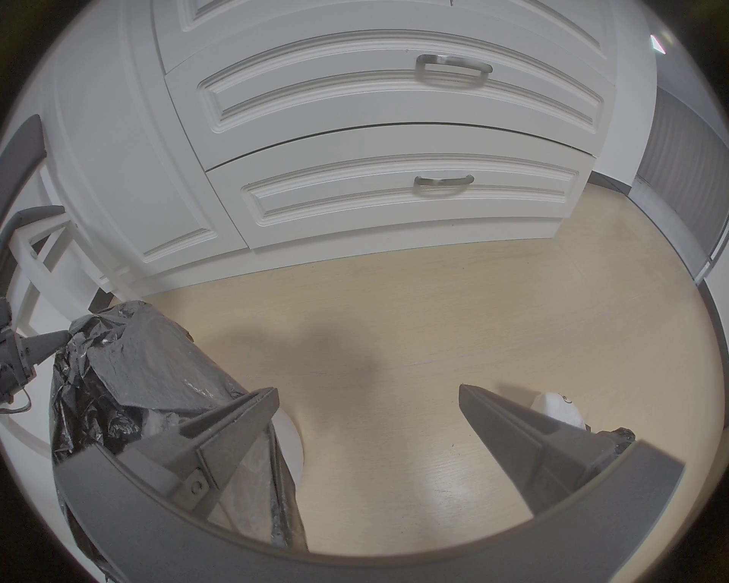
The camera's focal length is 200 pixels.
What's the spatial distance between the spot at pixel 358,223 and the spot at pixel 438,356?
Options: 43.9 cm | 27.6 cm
27.6 cm
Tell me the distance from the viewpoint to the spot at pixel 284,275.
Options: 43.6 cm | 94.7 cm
43.6 cm
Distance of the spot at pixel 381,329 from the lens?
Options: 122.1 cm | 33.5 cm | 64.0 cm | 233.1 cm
33.5 cm
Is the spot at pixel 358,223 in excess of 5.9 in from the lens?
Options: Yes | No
Yes
